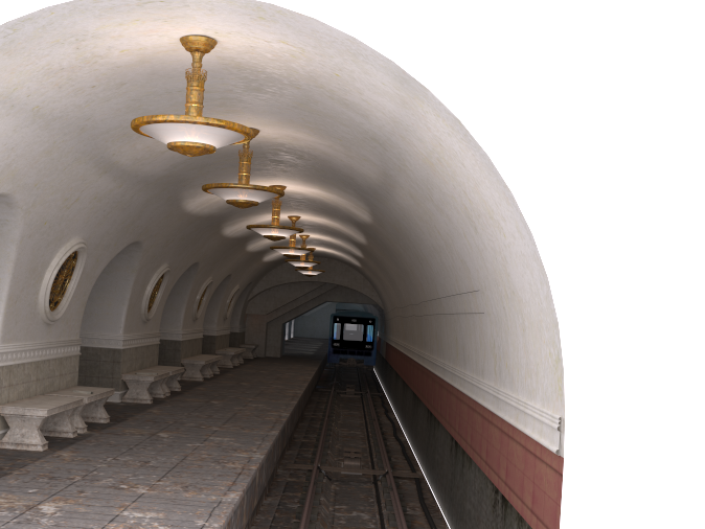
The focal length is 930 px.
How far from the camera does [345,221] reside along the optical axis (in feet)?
62.7

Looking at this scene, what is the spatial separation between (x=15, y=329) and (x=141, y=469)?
8.59ft

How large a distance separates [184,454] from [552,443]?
590 cm

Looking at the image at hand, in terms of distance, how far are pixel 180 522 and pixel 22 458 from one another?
3321 mm

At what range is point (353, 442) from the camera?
71.5 ft

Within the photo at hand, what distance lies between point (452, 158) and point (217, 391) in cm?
1369

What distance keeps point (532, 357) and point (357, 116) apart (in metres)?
2.93

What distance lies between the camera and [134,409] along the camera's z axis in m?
15.6

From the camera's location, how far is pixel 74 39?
7175 mm

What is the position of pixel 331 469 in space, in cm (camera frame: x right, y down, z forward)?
(-38, 367, 1645)

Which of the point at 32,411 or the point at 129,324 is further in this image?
the point at 129,324

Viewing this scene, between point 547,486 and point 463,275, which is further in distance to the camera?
point 463,275

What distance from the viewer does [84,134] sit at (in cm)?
953

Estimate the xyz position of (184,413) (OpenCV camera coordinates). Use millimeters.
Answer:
(-2852, 2533, 15539)

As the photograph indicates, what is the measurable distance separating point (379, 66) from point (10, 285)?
598cm

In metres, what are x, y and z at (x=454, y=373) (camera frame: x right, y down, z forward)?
(1.37, 1.47, 12.55)

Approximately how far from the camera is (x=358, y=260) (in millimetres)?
29046

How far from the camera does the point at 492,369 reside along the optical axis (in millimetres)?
9469

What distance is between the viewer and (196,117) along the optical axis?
7109 mm

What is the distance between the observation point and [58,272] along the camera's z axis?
12.1 m

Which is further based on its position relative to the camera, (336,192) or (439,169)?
(336,192)

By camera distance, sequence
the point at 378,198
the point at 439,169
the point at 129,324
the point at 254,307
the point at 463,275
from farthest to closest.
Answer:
1. the point at 254,307
2. the point at 129,324
3. the point at 378,198
4. the point at 463,275
5. the point at 439,169

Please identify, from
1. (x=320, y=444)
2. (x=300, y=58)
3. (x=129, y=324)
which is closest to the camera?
(x=300, y=58)
